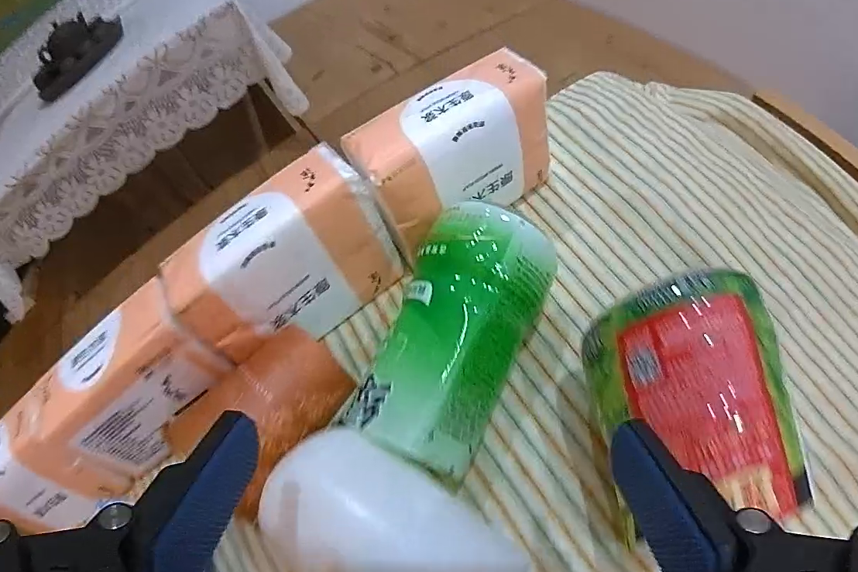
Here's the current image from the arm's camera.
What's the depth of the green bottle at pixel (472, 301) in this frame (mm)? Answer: 200 mm
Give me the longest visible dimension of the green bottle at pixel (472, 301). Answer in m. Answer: 0.114 m
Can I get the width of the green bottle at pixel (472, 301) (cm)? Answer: 5.4 cm
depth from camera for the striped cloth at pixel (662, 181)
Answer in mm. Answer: 276 mm
